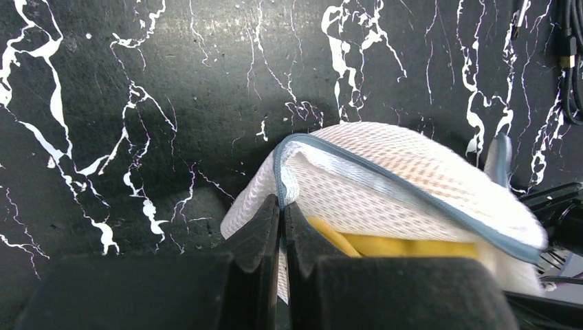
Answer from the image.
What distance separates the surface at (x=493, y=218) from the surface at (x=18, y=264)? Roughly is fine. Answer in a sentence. That's roughly 279 mm.
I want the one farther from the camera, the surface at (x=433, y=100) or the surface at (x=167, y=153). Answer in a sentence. The surface at (x=433, y=100) sits farther back.
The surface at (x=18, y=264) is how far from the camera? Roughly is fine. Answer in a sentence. It's about 197 mm away.
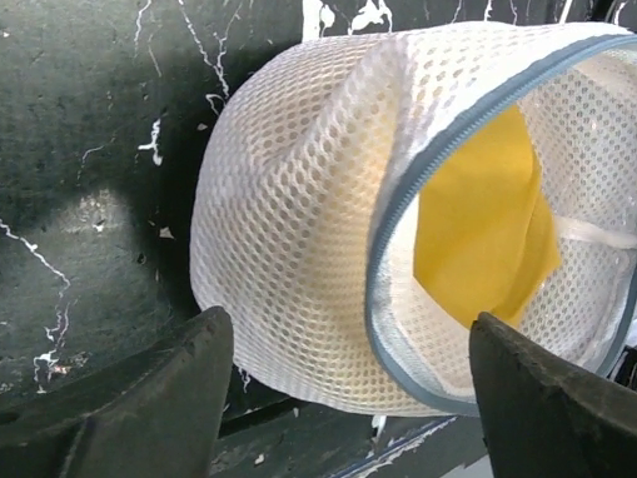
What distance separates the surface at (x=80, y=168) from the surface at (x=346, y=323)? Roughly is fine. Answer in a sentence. That's roughly 105 mm.
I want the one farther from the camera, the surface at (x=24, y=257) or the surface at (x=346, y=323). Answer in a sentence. The surface at (x=24, y=257) sits farther back.
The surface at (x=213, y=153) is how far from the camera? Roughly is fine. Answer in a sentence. It's about 182 mm away.
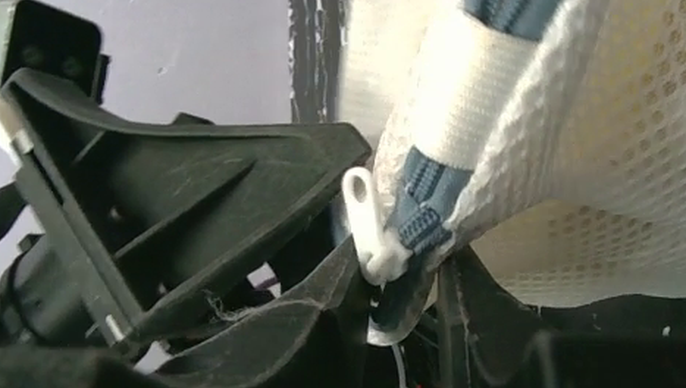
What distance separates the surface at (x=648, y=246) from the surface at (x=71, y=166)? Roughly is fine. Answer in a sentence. That's roughly 171 mm.
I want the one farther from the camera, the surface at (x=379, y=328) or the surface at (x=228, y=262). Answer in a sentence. The surface at (x=228, y=262) sits farther back.
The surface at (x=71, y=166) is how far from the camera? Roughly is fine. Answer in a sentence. It's about 211 mm away.
